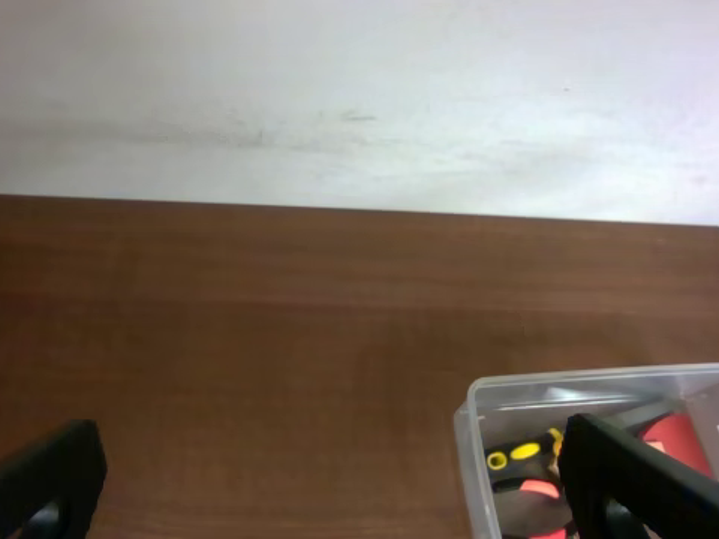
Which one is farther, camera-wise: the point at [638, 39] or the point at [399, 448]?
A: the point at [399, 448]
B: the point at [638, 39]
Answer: A
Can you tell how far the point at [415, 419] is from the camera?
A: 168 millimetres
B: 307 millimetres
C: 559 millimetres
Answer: C
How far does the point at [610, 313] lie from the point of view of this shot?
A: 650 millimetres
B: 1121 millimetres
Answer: A
